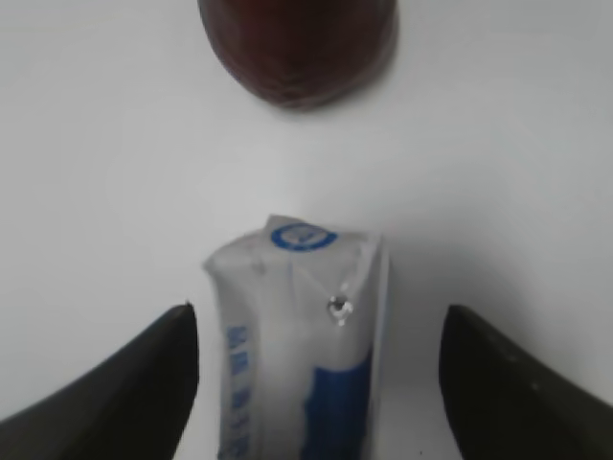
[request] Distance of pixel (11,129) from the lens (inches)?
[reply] 8in.
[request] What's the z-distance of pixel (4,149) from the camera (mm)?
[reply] 197mm.
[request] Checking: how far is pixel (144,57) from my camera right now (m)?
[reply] 0.19m.
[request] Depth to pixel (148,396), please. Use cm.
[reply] 9cm.
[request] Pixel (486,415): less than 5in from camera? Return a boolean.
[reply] True
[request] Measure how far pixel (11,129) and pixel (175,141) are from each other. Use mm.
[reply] 71mm.
